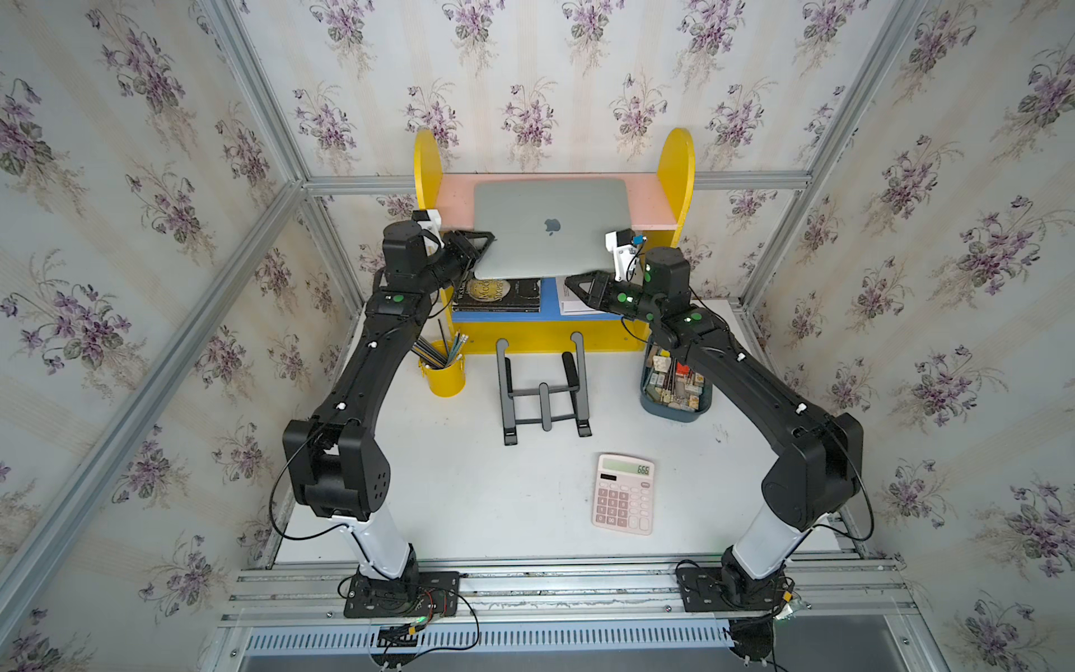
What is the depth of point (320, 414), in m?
0.473
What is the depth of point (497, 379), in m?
0.937
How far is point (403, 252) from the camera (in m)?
0.591
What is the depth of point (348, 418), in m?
0.470
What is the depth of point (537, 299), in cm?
101.3
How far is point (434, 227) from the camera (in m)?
0.726
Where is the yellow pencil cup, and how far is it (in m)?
(448, 381), 1.008 m
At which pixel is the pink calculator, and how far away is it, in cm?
(627, 478), 86.5 cm
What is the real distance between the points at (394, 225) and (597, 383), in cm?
62.5
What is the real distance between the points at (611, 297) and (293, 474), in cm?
51.5
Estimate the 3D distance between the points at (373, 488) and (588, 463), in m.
0.529
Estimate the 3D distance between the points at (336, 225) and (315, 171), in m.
0.153
